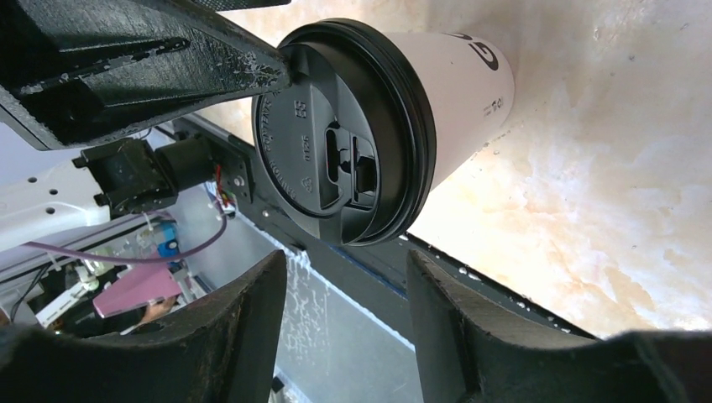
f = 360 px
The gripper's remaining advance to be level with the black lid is 15 mm.
